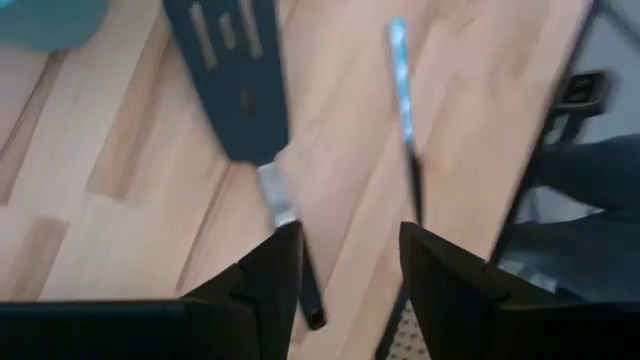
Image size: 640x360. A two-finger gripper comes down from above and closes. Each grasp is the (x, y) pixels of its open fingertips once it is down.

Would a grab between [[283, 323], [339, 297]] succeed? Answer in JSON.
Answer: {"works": true}

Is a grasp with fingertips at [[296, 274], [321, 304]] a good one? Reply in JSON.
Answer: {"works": false, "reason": "finger_hits_object"}

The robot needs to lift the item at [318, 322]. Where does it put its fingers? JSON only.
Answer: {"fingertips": [[287, 296], [329, 283]]}

